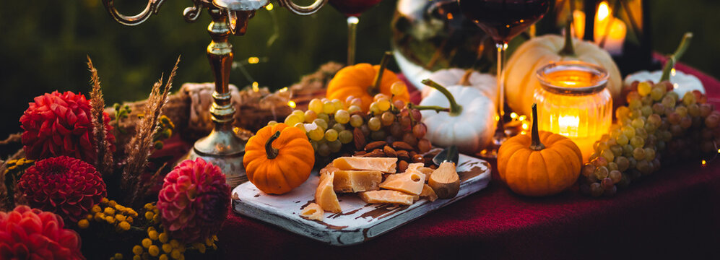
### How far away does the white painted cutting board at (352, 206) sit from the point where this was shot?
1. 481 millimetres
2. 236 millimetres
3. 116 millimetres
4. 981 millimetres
4

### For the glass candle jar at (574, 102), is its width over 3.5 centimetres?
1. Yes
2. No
1

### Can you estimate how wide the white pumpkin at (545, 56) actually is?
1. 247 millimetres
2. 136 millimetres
2

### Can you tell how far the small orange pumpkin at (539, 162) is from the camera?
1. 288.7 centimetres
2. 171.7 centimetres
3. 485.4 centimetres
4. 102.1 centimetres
4

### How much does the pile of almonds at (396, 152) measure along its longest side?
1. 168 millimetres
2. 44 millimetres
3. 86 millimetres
3

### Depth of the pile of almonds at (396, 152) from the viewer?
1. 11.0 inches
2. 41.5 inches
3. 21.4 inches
2

